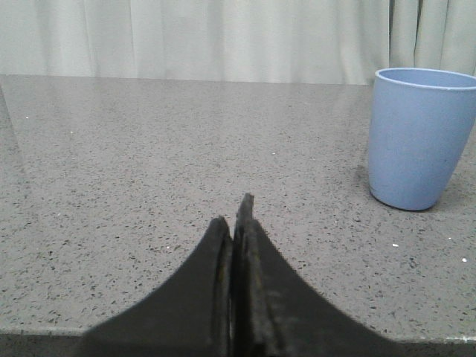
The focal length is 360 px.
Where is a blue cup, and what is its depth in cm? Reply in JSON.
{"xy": [420, 137], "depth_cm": 27.2}
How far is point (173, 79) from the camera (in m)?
0.774
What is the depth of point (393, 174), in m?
0.299
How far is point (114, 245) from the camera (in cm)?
25.4
